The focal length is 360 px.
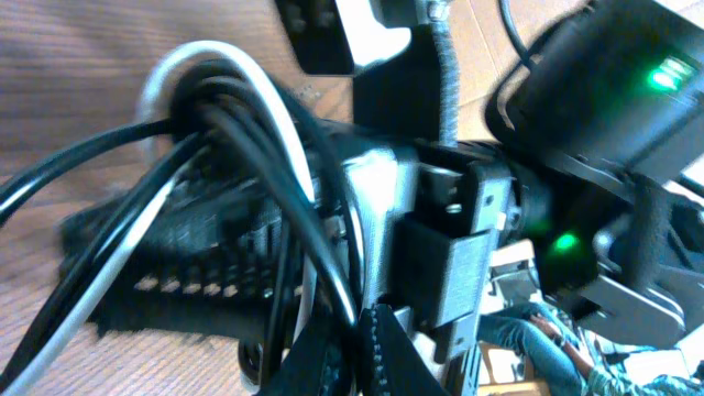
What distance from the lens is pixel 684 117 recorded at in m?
0.122

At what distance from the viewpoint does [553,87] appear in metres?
0.132

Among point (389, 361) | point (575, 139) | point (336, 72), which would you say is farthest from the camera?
point (575, 139)

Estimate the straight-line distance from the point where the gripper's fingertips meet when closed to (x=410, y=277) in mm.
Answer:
25

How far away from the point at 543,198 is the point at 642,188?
0.116ft

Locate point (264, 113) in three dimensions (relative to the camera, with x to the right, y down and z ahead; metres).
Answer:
(-0.023, -0.021, 0.090)

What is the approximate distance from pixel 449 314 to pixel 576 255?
84 mm

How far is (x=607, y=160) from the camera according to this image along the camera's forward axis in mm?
136

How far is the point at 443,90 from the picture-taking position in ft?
0.389

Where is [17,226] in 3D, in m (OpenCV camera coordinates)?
(-0.163, 0.013, 0.170)

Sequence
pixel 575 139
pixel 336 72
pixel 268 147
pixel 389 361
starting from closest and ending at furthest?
pixel 389 361, pixel 268 147, pixel 336 72, pixel 575 139

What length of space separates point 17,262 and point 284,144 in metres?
0.168

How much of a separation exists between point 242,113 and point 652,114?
0.442 ft

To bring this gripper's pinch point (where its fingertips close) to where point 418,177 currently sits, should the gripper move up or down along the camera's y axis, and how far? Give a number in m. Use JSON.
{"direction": "up", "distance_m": 0.040}

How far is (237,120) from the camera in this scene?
0.092m

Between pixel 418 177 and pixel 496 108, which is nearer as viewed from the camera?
pixel 418 177

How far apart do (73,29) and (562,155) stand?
28.2cm

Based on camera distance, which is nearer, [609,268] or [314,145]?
[314,145]

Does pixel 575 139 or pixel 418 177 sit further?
pixel 575 139

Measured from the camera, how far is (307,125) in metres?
0.099

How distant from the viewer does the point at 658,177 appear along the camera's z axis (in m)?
0.139

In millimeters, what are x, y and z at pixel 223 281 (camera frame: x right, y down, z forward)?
(-33, 21, 91)

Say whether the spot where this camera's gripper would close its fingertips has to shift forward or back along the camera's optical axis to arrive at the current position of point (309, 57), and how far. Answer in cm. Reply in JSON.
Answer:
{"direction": "forward", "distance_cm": 1.8}

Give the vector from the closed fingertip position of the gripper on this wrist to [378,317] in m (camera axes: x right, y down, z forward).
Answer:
(0.007, -0.006, -0.012)

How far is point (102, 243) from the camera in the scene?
7.5 cm

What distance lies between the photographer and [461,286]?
0.105 metres

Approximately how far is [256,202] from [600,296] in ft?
0.479
